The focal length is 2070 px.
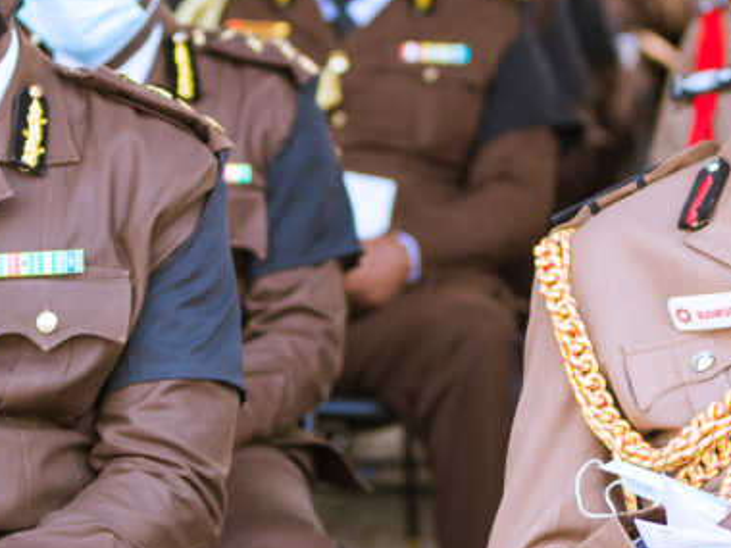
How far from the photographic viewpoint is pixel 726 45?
15.5ft

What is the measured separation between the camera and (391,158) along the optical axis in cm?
480

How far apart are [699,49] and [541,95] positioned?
0.38 metres

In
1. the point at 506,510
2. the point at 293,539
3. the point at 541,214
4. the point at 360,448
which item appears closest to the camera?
the point at 506,510

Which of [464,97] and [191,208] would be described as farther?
[464,97]

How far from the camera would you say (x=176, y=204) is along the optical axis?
2870 mm

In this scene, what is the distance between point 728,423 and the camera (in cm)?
259

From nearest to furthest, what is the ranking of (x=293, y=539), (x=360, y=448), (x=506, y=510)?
(x=506, y=510)
(x=293, y=539)
(x=360, y=448)

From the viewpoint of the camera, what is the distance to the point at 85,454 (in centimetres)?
285

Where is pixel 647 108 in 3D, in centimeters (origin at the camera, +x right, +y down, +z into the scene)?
(103, -61, 760)

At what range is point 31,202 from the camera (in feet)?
9.32

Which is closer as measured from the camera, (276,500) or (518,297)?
(276,500)

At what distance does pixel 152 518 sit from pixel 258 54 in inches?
52.9

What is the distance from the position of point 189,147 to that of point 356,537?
2.77 metres

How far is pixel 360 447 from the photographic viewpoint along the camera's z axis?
6391 mm

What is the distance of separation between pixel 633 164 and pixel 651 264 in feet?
15.9

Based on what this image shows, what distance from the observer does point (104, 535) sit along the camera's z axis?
266 cm

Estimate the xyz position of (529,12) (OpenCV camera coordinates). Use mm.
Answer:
(394, -627, 4971)

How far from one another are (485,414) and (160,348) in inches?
62.2

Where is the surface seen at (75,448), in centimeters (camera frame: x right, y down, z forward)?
(-39, 24, 283)

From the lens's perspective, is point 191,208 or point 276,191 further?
point 276,191

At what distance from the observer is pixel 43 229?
2820mm

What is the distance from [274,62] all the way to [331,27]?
1.13 meters
